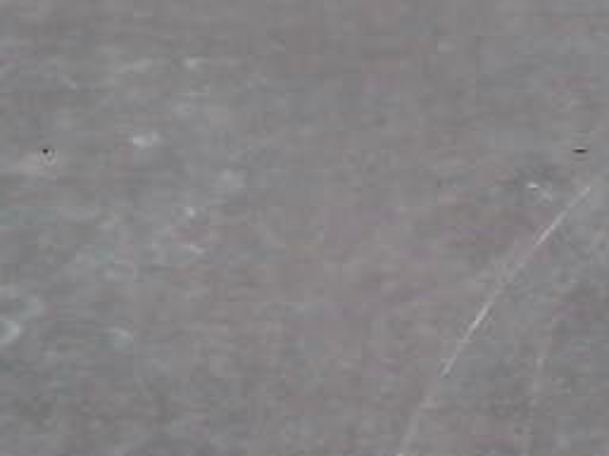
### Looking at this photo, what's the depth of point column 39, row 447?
Maybe 299 mm.

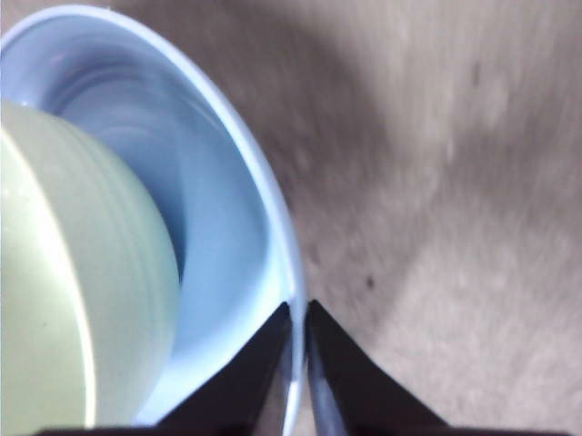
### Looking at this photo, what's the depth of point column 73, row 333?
Maybe 174 mm.

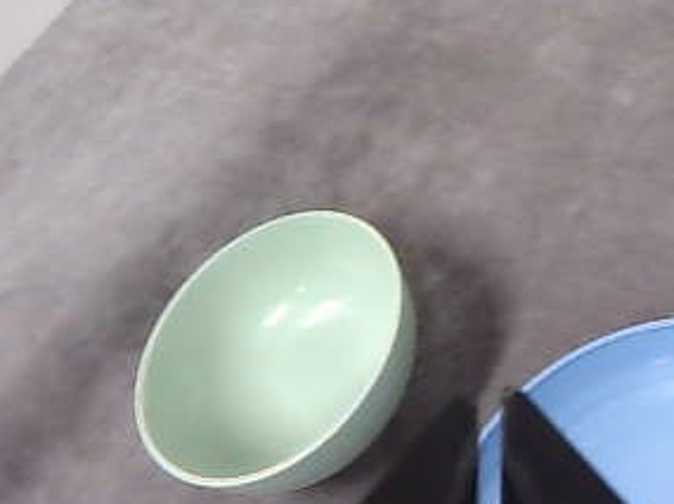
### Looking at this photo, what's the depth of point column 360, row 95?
Maybe 636 mm.

